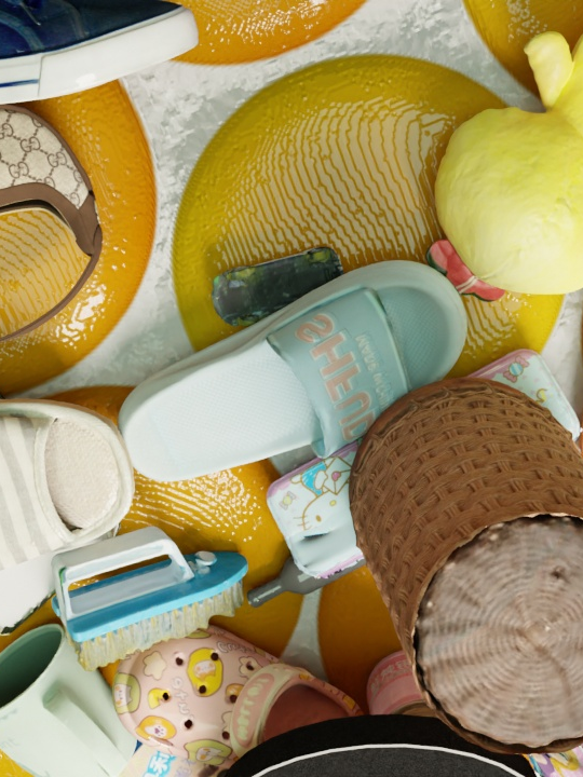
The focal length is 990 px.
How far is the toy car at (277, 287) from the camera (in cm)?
66.4
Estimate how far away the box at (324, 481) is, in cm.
67.4
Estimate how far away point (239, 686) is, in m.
0.652
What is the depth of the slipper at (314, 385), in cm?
64.7
